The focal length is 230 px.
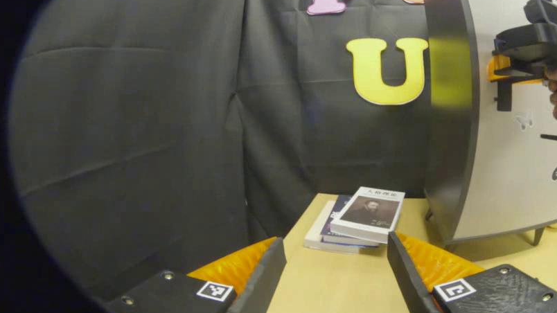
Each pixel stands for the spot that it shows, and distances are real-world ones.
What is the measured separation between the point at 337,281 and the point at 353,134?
2.128 feet

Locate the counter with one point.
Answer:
(337,308)

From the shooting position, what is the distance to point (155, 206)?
0.711 meters

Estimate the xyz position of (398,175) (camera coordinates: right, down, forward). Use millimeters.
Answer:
(515, 107, 858)

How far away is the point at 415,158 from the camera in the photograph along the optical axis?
0.801 meters

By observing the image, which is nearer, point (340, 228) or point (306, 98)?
point (340, 228)

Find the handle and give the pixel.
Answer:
(503, 94)

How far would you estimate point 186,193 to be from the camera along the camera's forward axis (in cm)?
80.9

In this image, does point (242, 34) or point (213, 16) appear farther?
point (242, 34)

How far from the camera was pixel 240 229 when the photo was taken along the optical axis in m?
1.012

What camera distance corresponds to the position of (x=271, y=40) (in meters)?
0.884

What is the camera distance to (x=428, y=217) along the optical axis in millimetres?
669

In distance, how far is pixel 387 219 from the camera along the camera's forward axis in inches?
22.61

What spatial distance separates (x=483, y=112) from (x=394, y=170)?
0.631m

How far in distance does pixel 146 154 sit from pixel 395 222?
0.835 meters

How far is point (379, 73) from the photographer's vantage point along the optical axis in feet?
2.501

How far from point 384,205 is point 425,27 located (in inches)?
33.58

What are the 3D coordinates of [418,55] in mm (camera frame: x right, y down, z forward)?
(539, -457, 664)

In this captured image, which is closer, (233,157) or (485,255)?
(485,255)
